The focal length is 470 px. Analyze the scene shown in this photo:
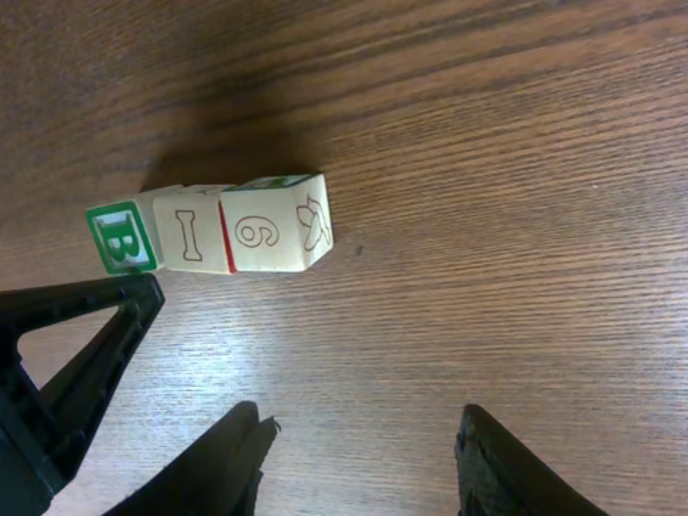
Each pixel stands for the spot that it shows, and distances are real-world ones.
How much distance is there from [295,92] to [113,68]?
87 millimetres

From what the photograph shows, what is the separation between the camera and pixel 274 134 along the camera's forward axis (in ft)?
0.606

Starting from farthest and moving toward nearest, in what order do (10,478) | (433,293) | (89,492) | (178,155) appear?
(89,492), (178,155), (433,293), (10,478)

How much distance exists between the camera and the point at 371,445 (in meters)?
0.222

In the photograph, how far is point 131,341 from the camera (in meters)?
0.188

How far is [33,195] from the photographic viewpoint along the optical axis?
247mm

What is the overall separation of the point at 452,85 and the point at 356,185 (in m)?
0.050

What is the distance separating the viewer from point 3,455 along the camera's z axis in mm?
137

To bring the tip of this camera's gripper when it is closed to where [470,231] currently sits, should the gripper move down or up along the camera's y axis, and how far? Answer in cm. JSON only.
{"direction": "up", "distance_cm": 4.4}

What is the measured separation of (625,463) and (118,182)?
251 millimetres

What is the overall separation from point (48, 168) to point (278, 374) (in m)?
0.156

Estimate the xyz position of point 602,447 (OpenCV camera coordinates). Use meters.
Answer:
(0.102, 0.075, 0.179)

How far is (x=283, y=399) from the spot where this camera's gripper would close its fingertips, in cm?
14.5

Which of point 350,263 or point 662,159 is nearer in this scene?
point 662,159

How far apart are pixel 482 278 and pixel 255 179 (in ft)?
0.318

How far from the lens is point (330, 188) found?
7.24 inches

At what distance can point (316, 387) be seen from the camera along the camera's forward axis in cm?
22.2

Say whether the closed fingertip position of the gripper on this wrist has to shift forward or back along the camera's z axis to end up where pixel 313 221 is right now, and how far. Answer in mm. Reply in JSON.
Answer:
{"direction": "forward", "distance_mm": 75}

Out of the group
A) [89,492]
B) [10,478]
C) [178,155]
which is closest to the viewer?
[10,478]

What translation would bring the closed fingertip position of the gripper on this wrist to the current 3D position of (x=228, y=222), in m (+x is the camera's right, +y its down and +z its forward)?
(-0.044, -0.047, 0.075)

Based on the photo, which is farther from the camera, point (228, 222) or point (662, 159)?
point (228, 222)

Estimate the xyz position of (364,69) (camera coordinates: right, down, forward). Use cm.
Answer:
(0.8, -6.7, 16.4)

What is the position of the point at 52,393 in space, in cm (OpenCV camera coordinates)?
(-10.7, 5.0, 17.2)

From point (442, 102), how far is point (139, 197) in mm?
121

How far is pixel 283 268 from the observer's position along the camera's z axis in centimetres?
16.8

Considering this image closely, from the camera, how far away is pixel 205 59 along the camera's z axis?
0.607ft
